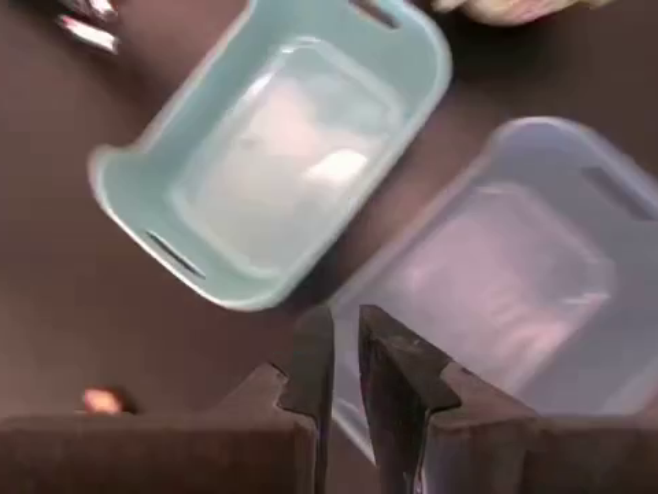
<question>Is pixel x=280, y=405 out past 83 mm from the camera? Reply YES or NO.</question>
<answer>NO.</answer>
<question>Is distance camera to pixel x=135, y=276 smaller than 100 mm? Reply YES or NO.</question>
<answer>NO.</answer>
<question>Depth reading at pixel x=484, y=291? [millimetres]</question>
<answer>321 mm or so.</answer>
